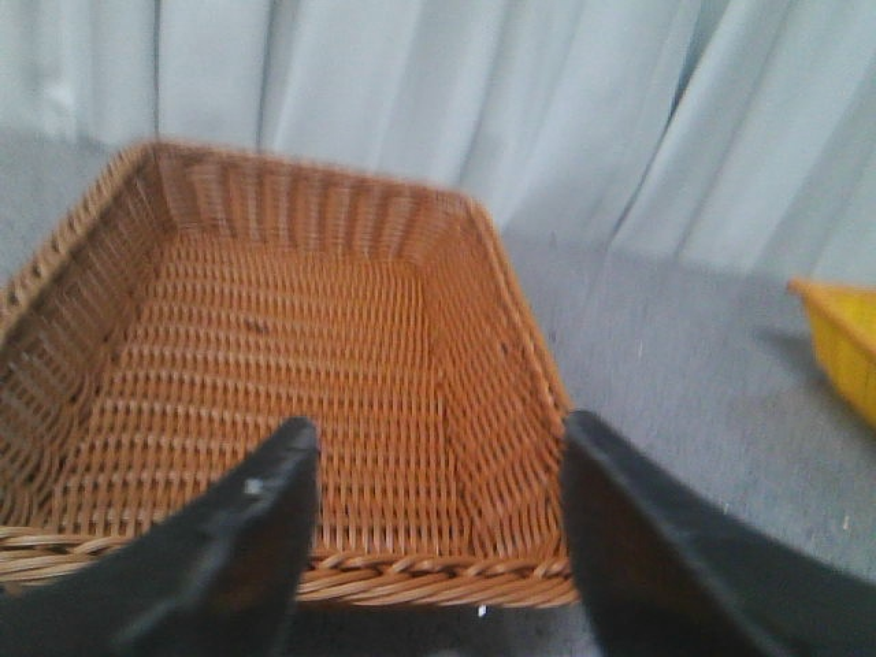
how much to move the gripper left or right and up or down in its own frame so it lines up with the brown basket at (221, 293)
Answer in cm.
12.5 centimeters left, then 6.4 centimeters down
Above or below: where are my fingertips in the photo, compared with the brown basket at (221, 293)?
below
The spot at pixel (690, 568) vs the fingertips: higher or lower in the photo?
lower
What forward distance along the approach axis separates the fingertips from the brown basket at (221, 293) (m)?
approx. 0.281 meters
